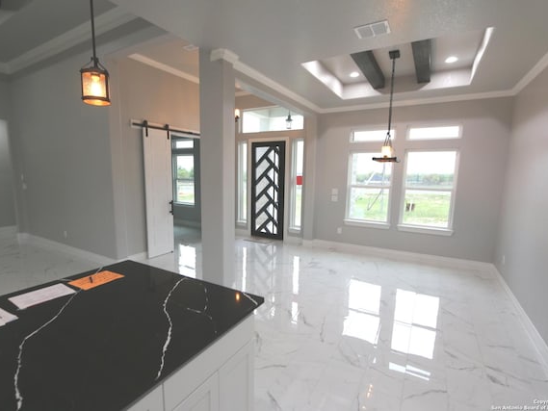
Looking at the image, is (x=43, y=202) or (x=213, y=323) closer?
(x=213, y=323)

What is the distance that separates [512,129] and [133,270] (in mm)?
5355

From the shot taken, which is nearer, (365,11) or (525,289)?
(365,11)

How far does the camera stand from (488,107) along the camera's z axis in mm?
4429

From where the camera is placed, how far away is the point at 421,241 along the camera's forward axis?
5051mm

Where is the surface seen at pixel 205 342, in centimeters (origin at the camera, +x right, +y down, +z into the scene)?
(-28, 55, 110)

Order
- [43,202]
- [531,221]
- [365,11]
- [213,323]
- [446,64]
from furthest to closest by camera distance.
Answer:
[43,202] → [446,64] → [531,221] → [365,11] → [213,323]

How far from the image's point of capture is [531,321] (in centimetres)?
290

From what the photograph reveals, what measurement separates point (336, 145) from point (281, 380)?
177 inches

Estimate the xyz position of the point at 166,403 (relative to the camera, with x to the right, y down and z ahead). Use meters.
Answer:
(-0.38, 0.69, 0.95)

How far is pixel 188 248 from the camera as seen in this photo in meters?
5.46

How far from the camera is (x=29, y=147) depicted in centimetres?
519

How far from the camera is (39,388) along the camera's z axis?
0.83 meters

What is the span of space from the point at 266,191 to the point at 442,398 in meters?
4.88

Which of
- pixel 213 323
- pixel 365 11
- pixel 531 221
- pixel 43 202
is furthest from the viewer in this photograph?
pixel 43 202

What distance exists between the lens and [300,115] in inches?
225

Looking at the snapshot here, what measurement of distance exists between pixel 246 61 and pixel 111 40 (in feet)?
6.22

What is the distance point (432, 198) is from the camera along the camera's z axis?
195 inches

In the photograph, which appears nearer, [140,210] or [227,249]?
[227,249]

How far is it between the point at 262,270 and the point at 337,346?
6.52 feet

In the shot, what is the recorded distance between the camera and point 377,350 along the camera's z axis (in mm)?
2524

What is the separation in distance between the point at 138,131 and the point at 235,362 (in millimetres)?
4240

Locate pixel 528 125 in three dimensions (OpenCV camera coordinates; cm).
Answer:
(319, -100, 357)
